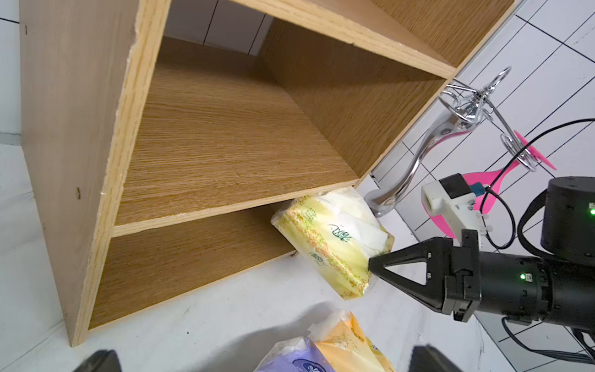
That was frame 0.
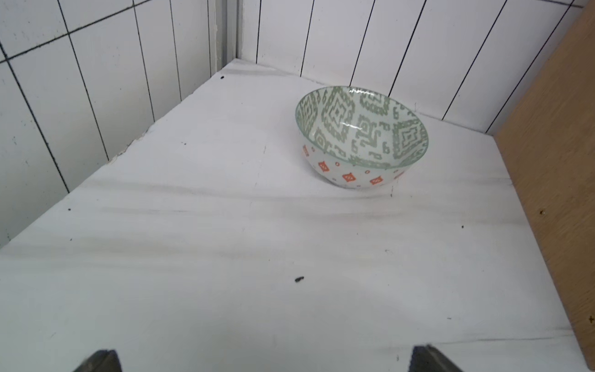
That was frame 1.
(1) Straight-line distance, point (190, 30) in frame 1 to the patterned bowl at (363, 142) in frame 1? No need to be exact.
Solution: 271 mm
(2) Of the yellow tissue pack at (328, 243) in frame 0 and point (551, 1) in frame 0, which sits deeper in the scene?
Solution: Point (551, 1) in frame 0
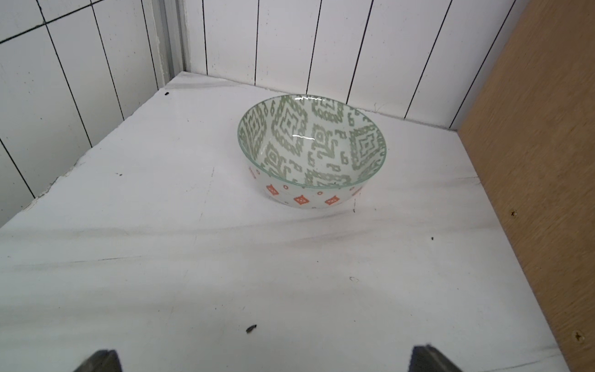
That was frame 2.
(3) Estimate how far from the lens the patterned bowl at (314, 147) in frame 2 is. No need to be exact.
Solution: 294 mm
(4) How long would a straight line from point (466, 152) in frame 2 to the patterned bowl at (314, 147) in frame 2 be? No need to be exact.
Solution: 175 mm
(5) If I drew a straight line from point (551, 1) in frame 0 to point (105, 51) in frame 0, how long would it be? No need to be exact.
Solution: 829 mm
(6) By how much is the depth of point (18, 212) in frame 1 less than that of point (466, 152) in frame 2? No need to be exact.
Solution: 117 mm
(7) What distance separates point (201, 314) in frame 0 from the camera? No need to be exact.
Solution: 349 mm
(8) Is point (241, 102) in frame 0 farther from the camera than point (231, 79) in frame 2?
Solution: No
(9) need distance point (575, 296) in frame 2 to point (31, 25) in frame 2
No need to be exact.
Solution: 444 mm
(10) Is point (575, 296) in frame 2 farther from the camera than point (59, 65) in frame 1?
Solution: No
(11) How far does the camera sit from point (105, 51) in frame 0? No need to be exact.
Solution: 129 mm
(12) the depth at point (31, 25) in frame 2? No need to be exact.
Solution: 238 mm
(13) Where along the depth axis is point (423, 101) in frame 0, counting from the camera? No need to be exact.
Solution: 350 mm
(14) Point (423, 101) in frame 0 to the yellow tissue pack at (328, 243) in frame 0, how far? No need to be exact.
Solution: 173 mm
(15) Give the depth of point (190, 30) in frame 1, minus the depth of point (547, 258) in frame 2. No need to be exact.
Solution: 160 mm
